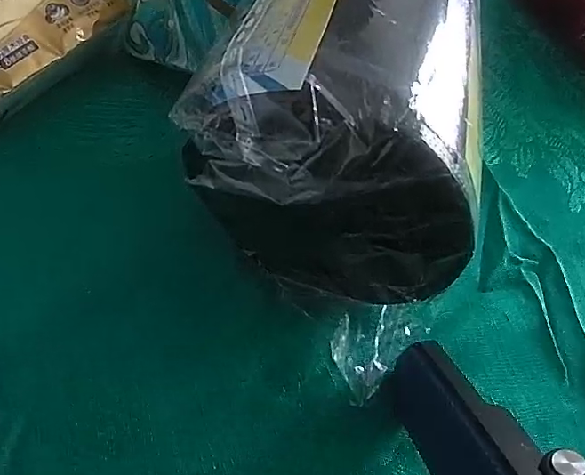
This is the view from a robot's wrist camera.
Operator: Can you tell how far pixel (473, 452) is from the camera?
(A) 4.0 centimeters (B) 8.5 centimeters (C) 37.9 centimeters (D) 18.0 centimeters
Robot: (B)
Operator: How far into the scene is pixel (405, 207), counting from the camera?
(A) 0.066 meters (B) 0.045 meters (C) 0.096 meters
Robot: (C)
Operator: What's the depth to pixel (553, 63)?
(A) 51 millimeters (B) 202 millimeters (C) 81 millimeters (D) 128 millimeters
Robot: (B)
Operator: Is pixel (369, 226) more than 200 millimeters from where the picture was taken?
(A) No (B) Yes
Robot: (A)
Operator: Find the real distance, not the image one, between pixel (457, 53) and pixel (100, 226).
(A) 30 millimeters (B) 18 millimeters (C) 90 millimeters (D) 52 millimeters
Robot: (C)
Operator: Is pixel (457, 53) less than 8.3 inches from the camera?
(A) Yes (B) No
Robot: (A)
